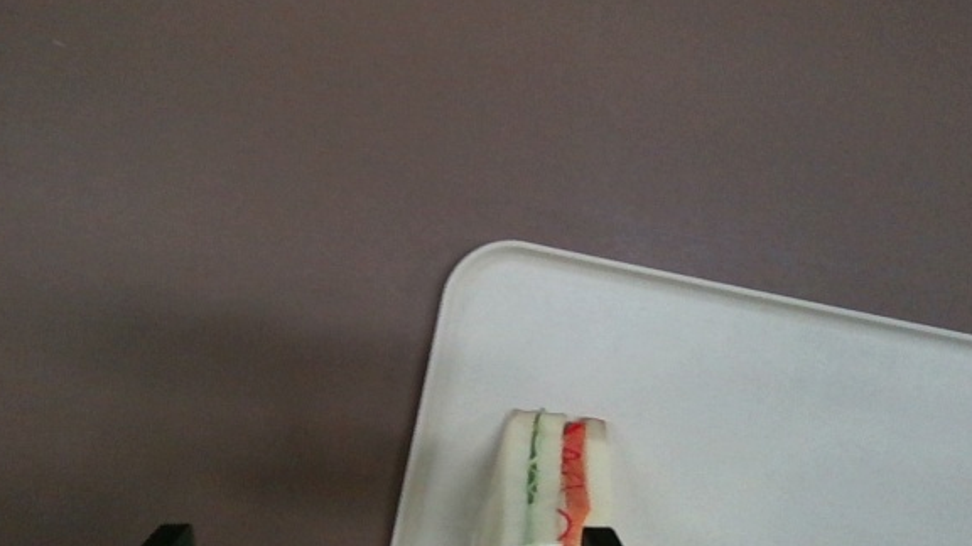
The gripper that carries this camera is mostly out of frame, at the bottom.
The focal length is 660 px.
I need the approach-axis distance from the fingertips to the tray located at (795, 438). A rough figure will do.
approx. 17 cm
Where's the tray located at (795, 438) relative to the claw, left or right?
right
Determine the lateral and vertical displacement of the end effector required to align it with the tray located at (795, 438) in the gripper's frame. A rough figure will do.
19 cm to the right, 3 cm down
